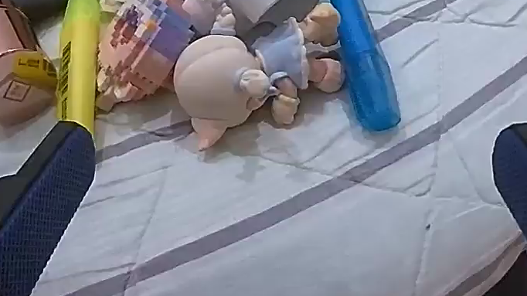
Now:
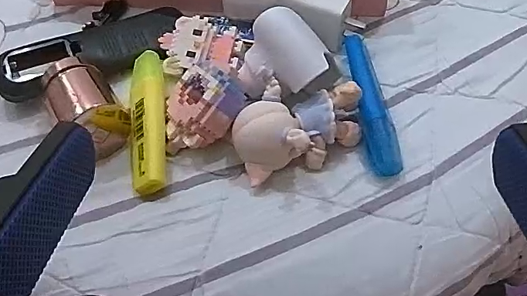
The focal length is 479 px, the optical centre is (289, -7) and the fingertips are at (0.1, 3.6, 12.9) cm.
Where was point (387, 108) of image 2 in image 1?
[377, 41]
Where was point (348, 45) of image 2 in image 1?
out of view
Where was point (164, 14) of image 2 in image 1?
out of view
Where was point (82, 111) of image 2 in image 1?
out of view
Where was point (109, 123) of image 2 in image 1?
[32, 75]
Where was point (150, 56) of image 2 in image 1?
out of view
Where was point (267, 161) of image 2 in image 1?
[218, 114]
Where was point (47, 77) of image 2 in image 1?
out of view
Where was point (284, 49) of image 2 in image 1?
out of view
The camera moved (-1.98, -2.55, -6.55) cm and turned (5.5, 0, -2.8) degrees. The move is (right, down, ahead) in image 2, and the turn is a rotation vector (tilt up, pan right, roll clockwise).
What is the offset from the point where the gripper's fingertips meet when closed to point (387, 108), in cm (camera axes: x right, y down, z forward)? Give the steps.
Match in image 1: (377, 41)
Lens distortion: too large to triangulate
Depth: about 29.7 cm
Right of the camera: about 6.2 cm
Down from the camera: about 7.4 cm
Offset = (right, down, depth) - fingertips = (6.2, 7.4, 29.7) - (0.1, 3.6, 12.9) = (6.1, 3.8, 16.8) cm
Between the fingers? no
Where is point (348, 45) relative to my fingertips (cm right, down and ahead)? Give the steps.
Match in image 1: out of view, so can't triangulate
Depth: about 31.9 cm
Right of the camera = (x - centre x) * depth / focal length = (348 - 289) * 31.9 / 479 = 3.9 cm
Down from the camera = (y - centre y) * depth / focal length = (45 - (-7)) * 31.9 / 479 = 3.5 cm
Offset = (right, down, depth) - fingertips = (3.9, 3.5, 31.9) - (0.1, 3.6, 12.9) = (3.8, -0.1, 19.0) cm
Between the fingers? no
